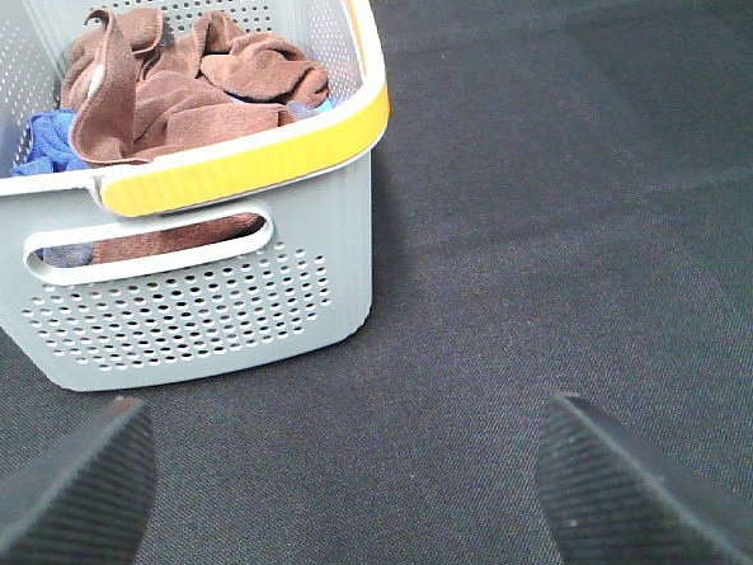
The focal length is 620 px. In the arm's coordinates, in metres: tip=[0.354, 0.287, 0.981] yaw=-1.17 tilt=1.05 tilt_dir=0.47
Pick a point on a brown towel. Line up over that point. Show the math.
Brown towel: pixel (132, 109)
Going straight down, the gripper lands: below the picture
Offset right in the picture ≈ -0.152 m
Offset up in the picture ≈ 0.297 m
Picture right, in the arm's axes = (cos(yaw), sin(yaw)) = (cos(-1.17), sin(-1.17)) = (0.390, -0.921)
Picture up, in the arm's axes = (-sin(yaw), cos(yaw)) = (0.921, 0.390)
Move = offset right * picture right + offset up * picture up = -0.152 * (0.390, -0.921) + 0.297 * (0.921, 0.390) = (0.214, 0.256) m
Target = tip + move = (0.354, 0.287) + (0.214, 0.256) = (0.568, 0.543) m
Distance to move = sqrt(0.214^2 + 0.256^2) = 0.334 m
Already lined up (within 0.02 m)? 0.334 >= 0.02, so no
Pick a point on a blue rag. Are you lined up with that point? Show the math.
Blue rag: pixel (50, 140)
Going straight down, the gripper lands: below the picture
Offset right in the picture ≈ -0.242 m
Offset up in the picture ≈ 0.335 m
Picture right, in the arm's axes = (cos(yaw), sin(yaw)) = (cos(-1.17), sin(-1.17)) = (0.390, -0.921)
Picture up, in the arm's axes = (-sin(yaw), cos(yaw)) = (0.921, 0.390)
Move = offset right * picture right + offset up * picture up = -0.242 * (0.390, -0.921) + 0.335 * (0.921, 0.390) = (0.214, 0.354) m
Target = tip + move = (0.354, 0.287) + (0.214, 0.354) = (0.568, 0.641) m
Distance to move = sqrt(0.214^2 + 0.354^2) = 0.414 m
Lined up (within 0.02 m)? 0.414 >= 0.02, so no
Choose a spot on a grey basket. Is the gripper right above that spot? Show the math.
Grey basket: pixel (194, 306)
Going straight down, the gripper lands: below the picture
Offset right in the picture ≈ -0.103 m
Offset up in the picture ≈ 0.164 m
Picture right, in the arm's axes = (cos(yaw), sin(yaw)) = (cos(-1.17), sin(-1.17)) = (0.390, -0.921)
Picture up, in the arm's axes = (-sin(yaw), cos(yaw)) = (0.921, 0.390)
Move = offset right * picture right + offset up * picture up = -0.103 * (0.390, -0.921) + 0.164 * (0.921, 0.390) = (0.111, 0.159) m
Target = tip + move = (0.354, 0.287) + (0.111, 0.159) = (0.465, 0.446) m
Distance to move = sqrt(0.111^2 + 0.159^2) = 0.194 m
Lined up (within 0.02 m)? 0.194 >= 0.02, so no
